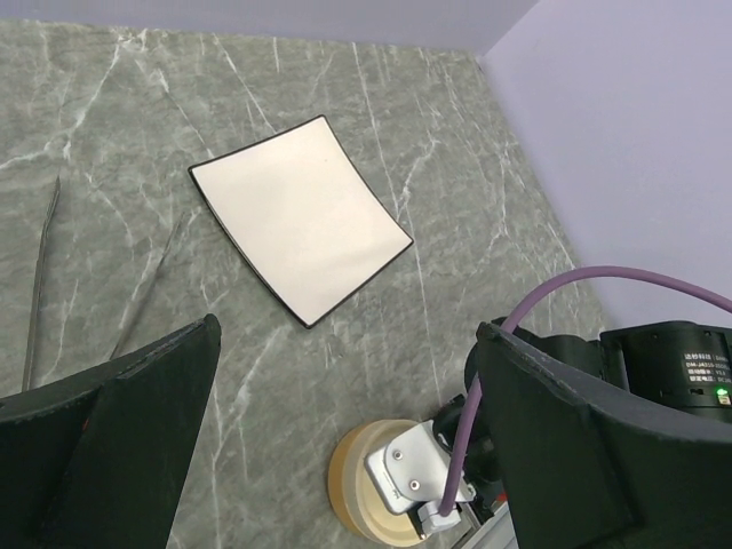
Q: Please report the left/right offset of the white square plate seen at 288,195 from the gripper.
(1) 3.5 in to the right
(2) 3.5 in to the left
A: 2
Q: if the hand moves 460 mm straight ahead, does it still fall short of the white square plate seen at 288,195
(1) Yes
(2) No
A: 2
